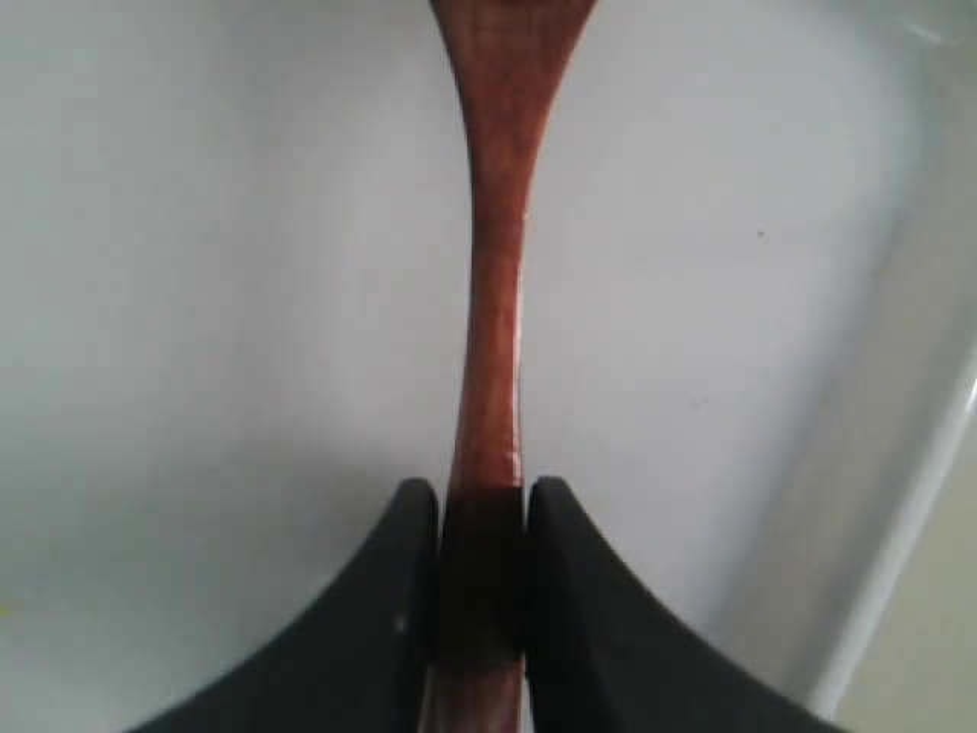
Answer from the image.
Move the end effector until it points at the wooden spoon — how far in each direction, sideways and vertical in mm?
4 millimeters right and 73 millimeters up
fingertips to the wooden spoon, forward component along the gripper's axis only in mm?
10 millimeters
